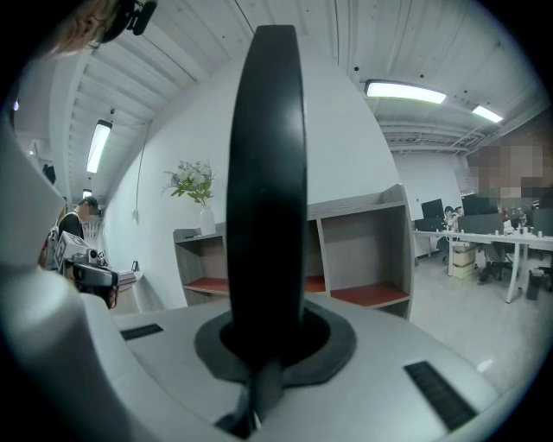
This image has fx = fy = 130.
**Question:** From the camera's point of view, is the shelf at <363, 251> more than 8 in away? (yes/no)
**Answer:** yes

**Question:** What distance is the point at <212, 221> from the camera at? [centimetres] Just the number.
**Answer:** 52.5

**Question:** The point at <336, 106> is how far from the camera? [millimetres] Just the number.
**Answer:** 448

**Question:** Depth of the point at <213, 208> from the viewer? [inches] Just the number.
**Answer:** 23.8

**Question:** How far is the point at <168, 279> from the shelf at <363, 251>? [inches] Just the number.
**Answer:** 47.4

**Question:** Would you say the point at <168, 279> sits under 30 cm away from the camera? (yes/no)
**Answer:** no

